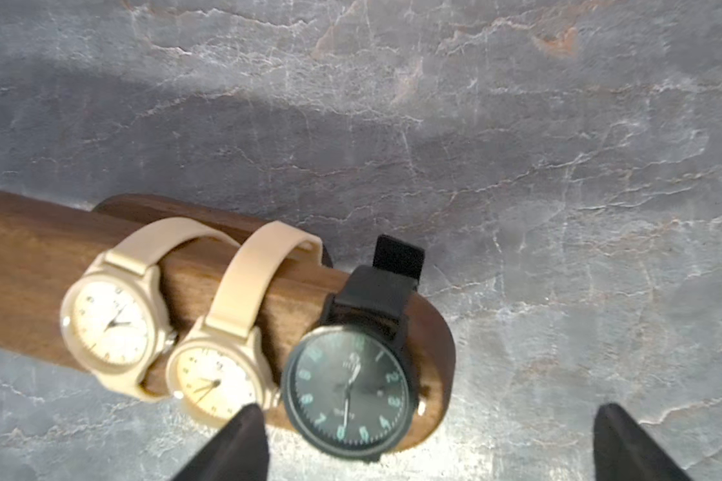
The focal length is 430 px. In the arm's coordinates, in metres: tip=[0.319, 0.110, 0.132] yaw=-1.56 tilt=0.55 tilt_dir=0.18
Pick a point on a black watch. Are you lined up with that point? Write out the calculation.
Black watch: pixel (350, 392)
Where the gripper would land: (440, 377)
Error right in the picture ~ -0.026 m
Error up in the picture ~ -0.003 m
Picture right, in the arm's axes = (cos(yaw), sin(yaw)) = (cos(-1.56), sin(-1.56)) = (0.011, -1.000)
Picture up, in the arm's axes = (-sin(yaw), cos(yaw)) = (1.000, 0.011)
Move = error right * picture right + error up * picture up = -0.026 * (0.011, -1.000) + (-0.003) * (1.000, 0.011) = (-0.003, 0.026) m
Target = tip + move = (0.319, 0.110) + (-0.003, 0.026) = (0.316, 0.136) m
Length of the move = sqrt((-0.003)**2 + 0.026**2) = 0.026 m
Lined up (within 0.02 m)? 0.026 >= 0.02, so no
